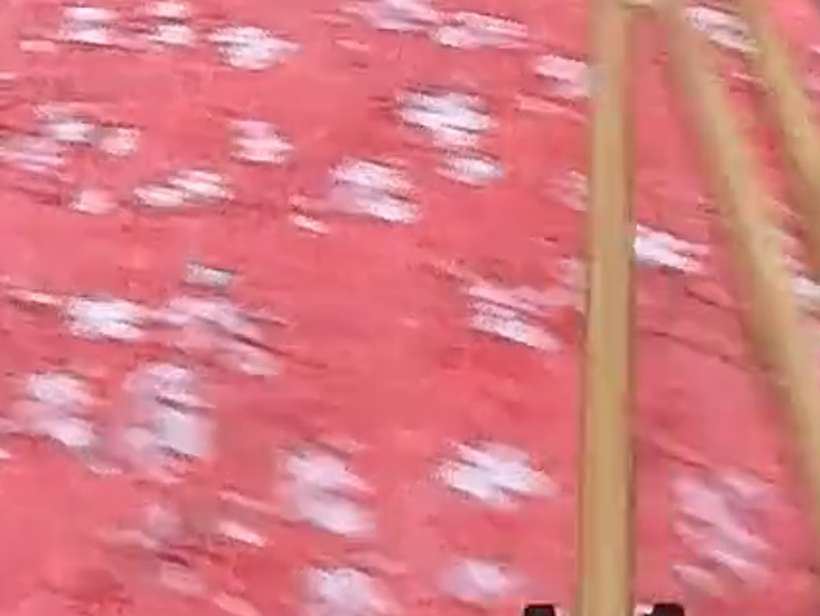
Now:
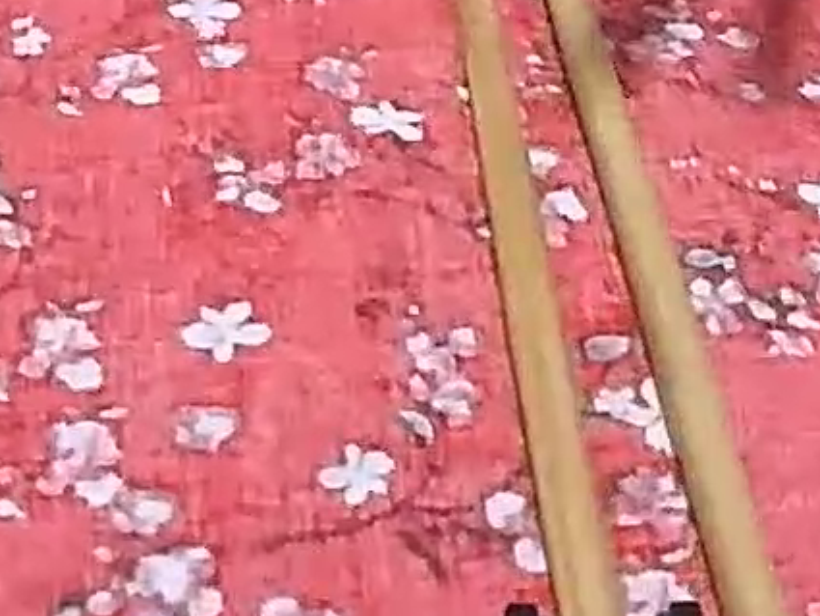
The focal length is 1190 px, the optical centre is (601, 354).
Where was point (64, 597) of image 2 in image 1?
out of view
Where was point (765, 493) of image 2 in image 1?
out of view
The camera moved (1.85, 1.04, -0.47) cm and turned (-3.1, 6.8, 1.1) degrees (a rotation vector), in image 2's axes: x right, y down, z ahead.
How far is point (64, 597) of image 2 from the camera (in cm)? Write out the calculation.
Match in image 1: out of view, so can't triangulate
Depth ~ 12.4 cm
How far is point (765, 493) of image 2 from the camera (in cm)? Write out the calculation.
Match in image 1: out of view, so can't triangulate
Depth ~ 14.9 cm
